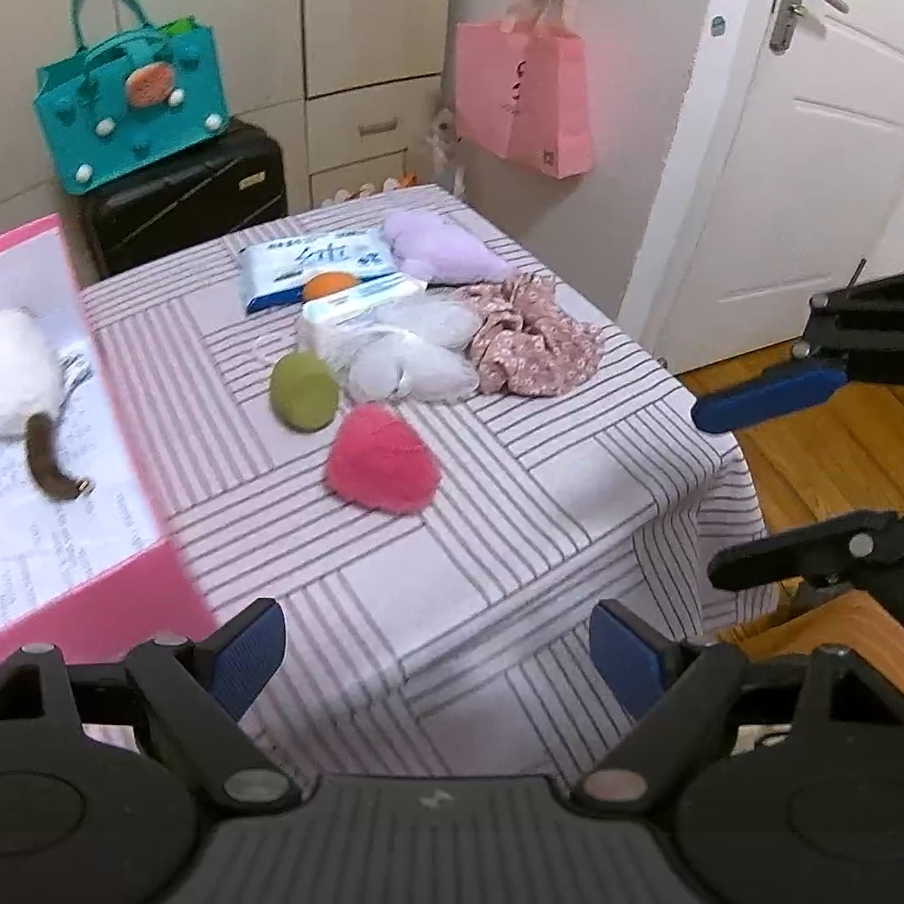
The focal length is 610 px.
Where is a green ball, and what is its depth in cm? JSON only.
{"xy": [303, 388], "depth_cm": 34.7}
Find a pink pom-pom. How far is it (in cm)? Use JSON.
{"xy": [380, 460], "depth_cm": 31.2}
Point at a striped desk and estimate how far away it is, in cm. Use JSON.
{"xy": [507, 485], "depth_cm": 35.3}
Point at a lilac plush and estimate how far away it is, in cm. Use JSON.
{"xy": [438, 248], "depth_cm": 43.5}
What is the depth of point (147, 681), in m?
0.08
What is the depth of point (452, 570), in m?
0.32
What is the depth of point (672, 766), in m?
0.06
